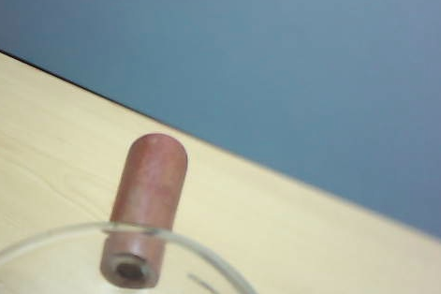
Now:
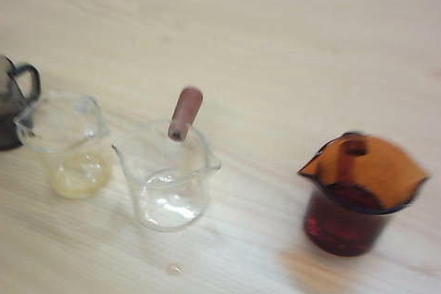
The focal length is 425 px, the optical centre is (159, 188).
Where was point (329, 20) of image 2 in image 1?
[294, 263]
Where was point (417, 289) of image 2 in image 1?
out of view
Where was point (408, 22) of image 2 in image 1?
[367, 285]
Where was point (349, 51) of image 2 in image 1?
out of view
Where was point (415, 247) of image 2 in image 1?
out of view
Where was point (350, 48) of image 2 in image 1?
out of view
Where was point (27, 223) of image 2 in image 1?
out of view
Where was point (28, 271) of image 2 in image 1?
out of view
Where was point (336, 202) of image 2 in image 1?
out of view
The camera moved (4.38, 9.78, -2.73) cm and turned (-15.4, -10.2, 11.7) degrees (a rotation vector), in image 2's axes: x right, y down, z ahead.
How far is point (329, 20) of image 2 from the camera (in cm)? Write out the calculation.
Match in image 1: (294, 263)
Lens distortion: small
Corrected for the turn = (294, 263) rotated by (15.4, 10.2, -11.7) degrees = (384, 110)
Disparity in y = 110 - 20 = 90 px
Pixels from centre = 110 - 188 = -78 px
Depth = (focal length * move down - pixels from centre * move ahead) / disparity = (425 * 9.78 - (-78) * (-2.73)) / 90 = (4156.5 - 212.94) / 90 = 3943.56 / 90 = 43.8 cm
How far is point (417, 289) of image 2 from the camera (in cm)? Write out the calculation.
Match in image 1: out of view, so can't triangulate
Depth ~ 27.1 cm
